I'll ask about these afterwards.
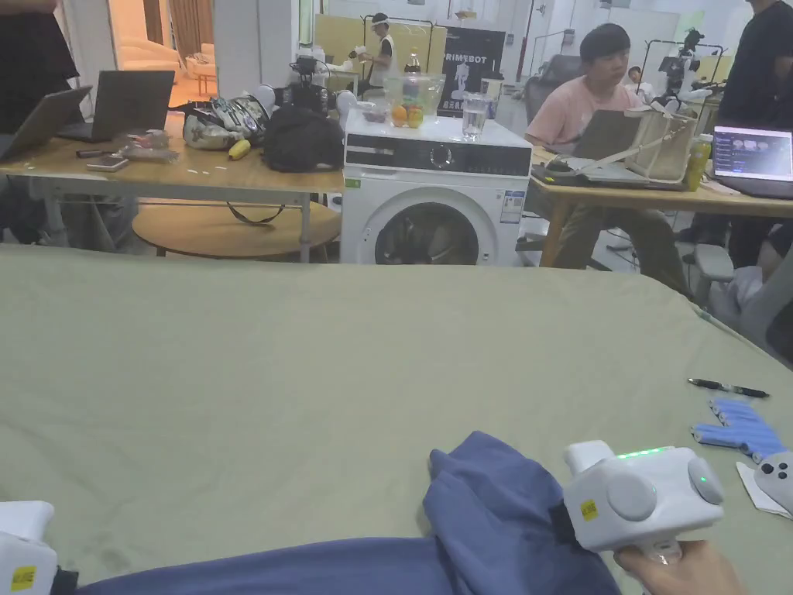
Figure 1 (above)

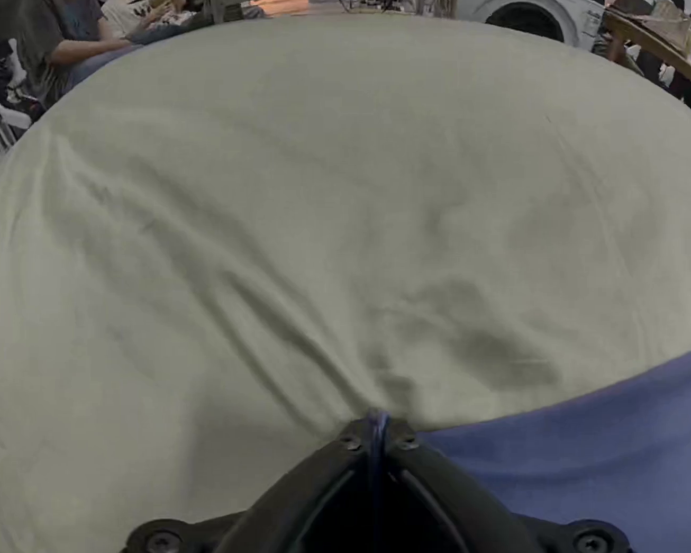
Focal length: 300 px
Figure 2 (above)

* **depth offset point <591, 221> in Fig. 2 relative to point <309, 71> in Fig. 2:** -12.1 cm
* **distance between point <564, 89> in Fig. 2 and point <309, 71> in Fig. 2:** 31.2 cm
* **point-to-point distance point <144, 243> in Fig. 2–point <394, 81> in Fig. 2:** 23.9 cm
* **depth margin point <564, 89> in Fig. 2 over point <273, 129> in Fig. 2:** 7.5 cm
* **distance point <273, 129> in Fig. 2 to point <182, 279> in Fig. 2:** 12.2 cm
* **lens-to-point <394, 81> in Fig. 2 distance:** 23.6 cm
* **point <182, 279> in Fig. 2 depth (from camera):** 12.7 cm
